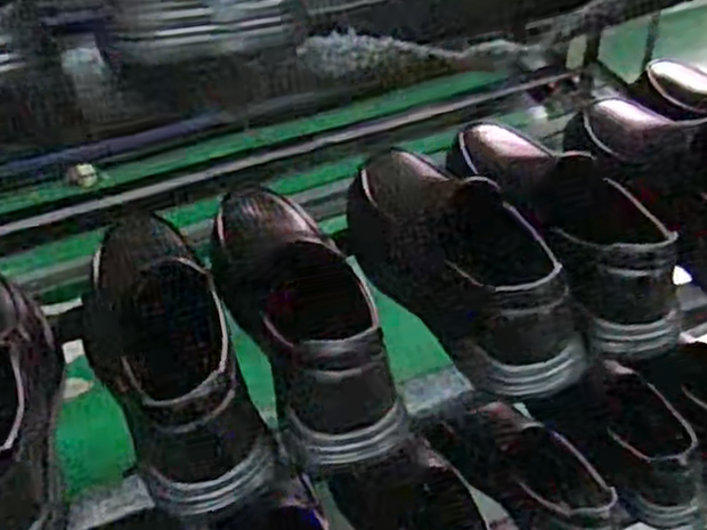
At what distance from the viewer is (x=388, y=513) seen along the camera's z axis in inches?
30.97

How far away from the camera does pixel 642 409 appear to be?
823 millimetres

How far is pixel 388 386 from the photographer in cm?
54.5

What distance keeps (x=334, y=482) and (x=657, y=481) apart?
0.998ft

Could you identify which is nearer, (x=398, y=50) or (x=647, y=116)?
(x=398, y=50)

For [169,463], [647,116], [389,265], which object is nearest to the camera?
[169,463]

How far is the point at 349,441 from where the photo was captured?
0.544 meters

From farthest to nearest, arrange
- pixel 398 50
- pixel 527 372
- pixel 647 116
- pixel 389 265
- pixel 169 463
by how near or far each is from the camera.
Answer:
pixel 647 116, pixel 389 265, pixel 527 372, pixel 169 463, pixel 398 50

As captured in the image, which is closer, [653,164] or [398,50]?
[398,50]

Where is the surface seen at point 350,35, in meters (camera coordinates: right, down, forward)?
(-0.001, -0.097, 0.364)

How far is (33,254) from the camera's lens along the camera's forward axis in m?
0.624

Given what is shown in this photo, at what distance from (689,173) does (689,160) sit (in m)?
0.011

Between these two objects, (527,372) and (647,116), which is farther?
(647,116)

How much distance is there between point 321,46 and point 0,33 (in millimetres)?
124

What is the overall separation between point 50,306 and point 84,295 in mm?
25

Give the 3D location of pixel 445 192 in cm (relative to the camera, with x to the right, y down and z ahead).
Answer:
(6.8, -5.4, 63.3)

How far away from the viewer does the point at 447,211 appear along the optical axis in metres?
0.633

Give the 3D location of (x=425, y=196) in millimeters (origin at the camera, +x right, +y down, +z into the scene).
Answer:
(54, -51, 640)

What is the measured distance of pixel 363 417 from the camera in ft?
1.790

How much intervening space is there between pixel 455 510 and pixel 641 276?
1.052 feet

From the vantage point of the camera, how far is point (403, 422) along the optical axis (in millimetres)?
551

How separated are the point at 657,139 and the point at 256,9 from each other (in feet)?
1.430

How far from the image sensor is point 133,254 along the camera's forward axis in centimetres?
64.5
